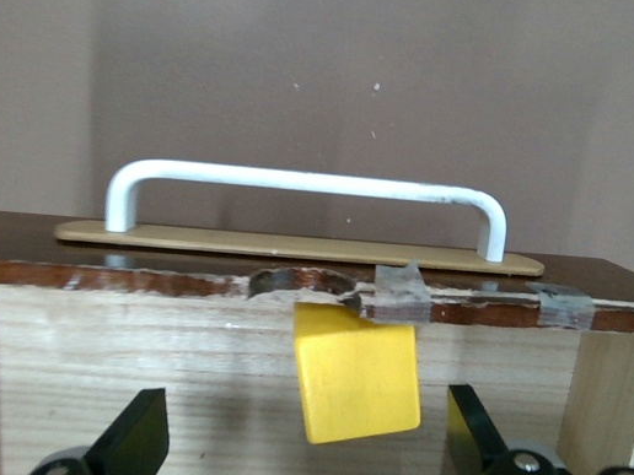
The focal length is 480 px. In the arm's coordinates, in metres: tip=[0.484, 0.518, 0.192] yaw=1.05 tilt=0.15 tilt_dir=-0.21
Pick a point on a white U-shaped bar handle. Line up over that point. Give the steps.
White U-shaped bar handle: at (124, 183)
Spot straight below the gripper: (308, 357)
Error right in the picture ≈ -0.071 m
Error up in the picture ≈ 0.067 m
Picture right, in the arm's axes = (cos(yaw), sin(yaw)) = (cos(1.05), sin(1.05)) = (0.498, 0.867)
Picture up, in the arm's axes = (-sin(yaw), cos(yaw)) = (-0.867, 0.498)
Move = error right × picture right + error up × picture up = -0.071 × (0.498, 0.867) + 0.067 × (-0.867, 0.498) = (-0.093, -0.028) m
Goal = tip + move = (0.484, 0.518) + (-0.093, -0.028) = (0.391, 0.490) m
Distance to move = √((-0.093)² + (-0.028)²) = 0.097 m
Lined up to begin with (within 0.02 m)? 0.097 ≥ 0.02, so no
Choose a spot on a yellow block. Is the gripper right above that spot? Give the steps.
Yellow block: at (356, 363)
Spot straight below the gripper: (308, 357)
Error right in the picture ≈ 0.019 m
Error up in the picture ≈ -0.004 m
Picture right, in the arm's axes = (cos(yaw), sin(yaw)) = (cos(1.05), sin(1.05)) = (0.498, 0.867)
Picture up, in the arm's axes = (-sin(yaw), cos(yaw)) = (-0.867, 0.498)
Move = error right × picture right + error up × picture up = 0.019 × (0.498, 0.867) + (-0.004) × (-0.867, 0.498) = (0.013, 0.014) m
Goal = tip + move = (0.484, 0.518) + (0.013, 0.014) = (0.497, 0.532) m
Distance to move = √(0.013² + 0.014²) = 0.019 m
Lined up (within 0.02 m)? 0.019 < 0.02, so yes
